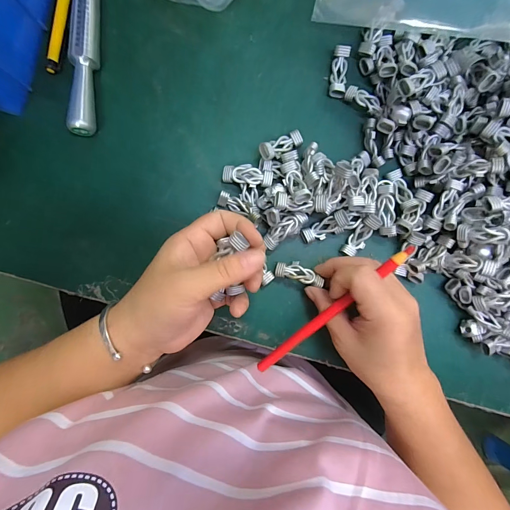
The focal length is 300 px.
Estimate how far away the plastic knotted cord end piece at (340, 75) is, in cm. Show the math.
Edges: (342, 45), (335, 98)
True size parallel to the image plane ≈ 5.1 cm
Size in pixels = √((342 - 335)² + (98 - 45)²) = 53 px
Depth = focal length × true size / size in pixels = 300 × 5.1 / 53 = 28.9 cm
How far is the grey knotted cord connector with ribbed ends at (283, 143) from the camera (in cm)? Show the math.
Edges: (259, 154), (302, 138)
True size parallel to the image plane ≈ 4.2 cm
Size in pixels = √((302 - 259)² + (154 - 138)²) = 46 px
Depth = focal length × true size / size in pixels = 300 × 4.2 / 46 = 27.4 cm
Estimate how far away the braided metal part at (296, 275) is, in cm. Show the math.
Edges: (275, 267), (324, 281)
True size parallel to the image plane ≈ 4.8 cm
Size in pixels = √((324 - 275)² + (281 - 267)²) = 51 px
Depth = focal length × true size / size in pixels = 300 × 4.8 / 51 = 28.2 cm
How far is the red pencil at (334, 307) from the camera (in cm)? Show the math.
Edges: (257, 368), (415, 247)
True size parallel to the image plane ≈ 16.9 cm
Size in pixels = √((415 - 257)² + (368 - 247)²) = 199 px
Depth = focal length × true size / size in pixels = 300 × 16.9 / 199 = 25.5 cm
